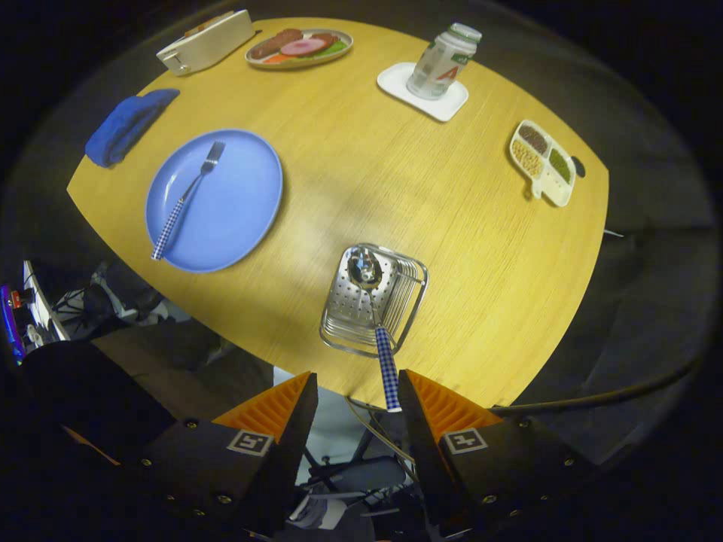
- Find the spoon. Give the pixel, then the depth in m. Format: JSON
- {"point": [386, 360], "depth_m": 0.19}
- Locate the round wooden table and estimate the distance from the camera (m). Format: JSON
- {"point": [399, 173], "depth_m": 0.29}
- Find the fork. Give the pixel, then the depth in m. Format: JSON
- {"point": [178, 206], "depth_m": 0.25}
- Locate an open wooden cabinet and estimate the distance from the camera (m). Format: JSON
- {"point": null, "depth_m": null}
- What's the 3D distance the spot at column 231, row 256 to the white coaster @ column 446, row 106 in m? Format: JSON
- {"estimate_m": 0.39}
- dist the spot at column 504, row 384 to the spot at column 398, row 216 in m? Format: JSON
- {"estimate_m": 0.36}
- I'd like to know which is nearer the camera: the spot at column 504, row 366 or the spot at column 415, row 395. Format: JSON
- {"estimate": "spot at column 415, row 395"}
